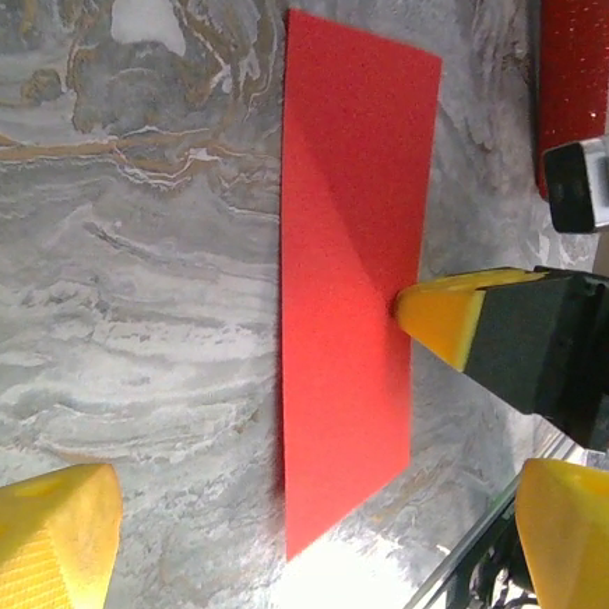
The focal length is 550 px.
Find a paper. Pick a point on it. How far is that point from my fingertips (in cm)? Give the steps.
Where the fingertips would meet: at (316, 491), depth ≈ 9.3 cm
Paper: at (344, 229), depth ≈ 21.3 cm
Forward = object depth − fingertip depth = 21.3 − 9.3 = 12.0 cm
Right of the fingertips ≈ 1.2 cm
Down from the fingertips ≈ -5.7 cm
Total distance = √(forward² + right² + down²) = √(12.0² + 1.2² + (-5.7)²) = 13.3 cm
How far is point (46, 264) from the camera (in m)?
0.126
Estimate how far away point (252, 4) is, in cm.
15.9
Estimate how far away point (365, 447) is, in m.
0.251
